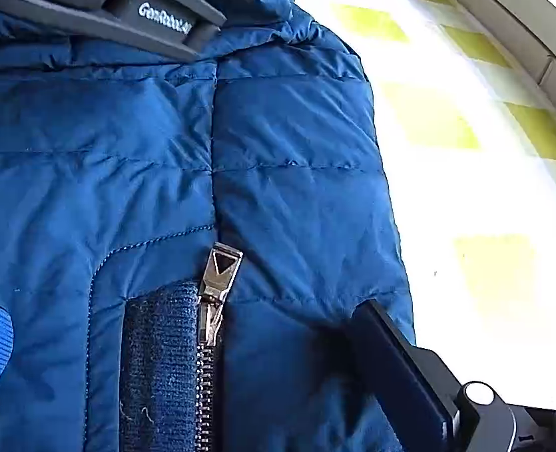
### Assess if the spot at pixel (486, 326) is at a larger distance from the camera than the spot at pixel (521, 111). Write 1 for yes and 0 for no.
0

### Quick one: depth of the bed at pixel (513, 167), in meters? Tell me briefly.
Around 0.218 m.

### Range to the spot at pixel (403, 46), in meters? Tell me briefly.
Depth: 0.278 m.

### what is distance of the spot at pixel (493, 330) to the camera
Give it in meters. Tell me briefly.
0.151 m.

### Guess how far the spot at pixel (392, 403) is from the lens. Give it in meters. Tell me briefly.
Roughly 0.093 m.

